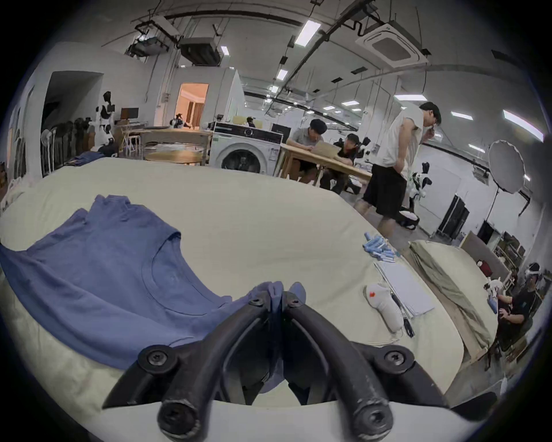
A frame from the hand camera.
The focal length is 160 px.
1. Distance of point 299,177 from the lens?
approx. 2.213 metres
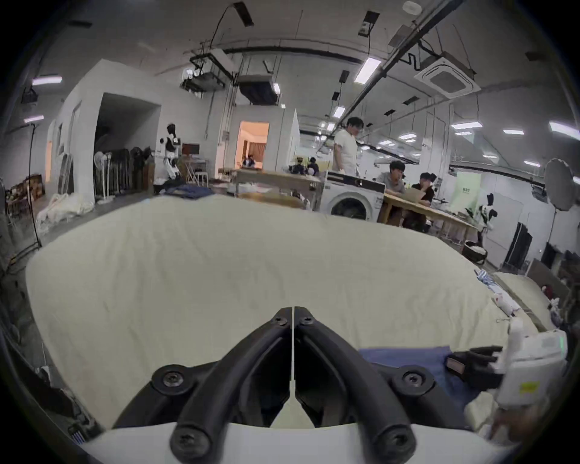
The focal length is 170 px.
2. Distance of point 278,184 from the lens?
approx. 1.612 metres
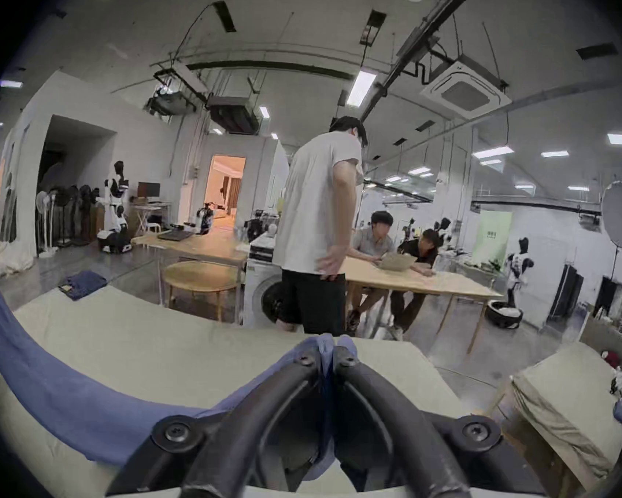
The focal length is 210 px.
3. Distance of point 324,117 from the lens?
approx. 7.619 metres
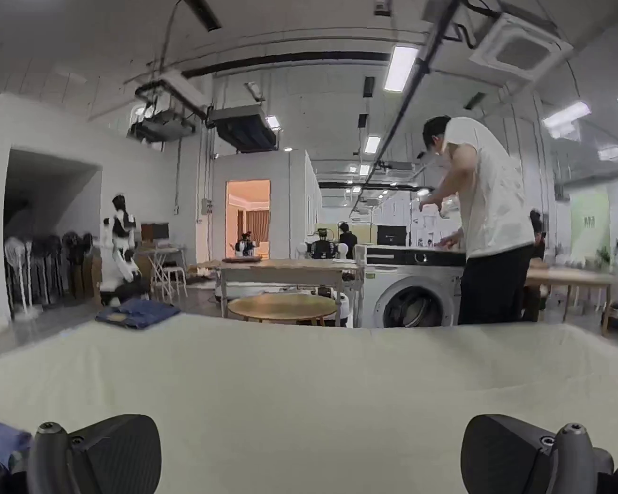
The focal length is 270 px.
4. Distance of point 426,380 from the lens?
approx. 0.493 metres
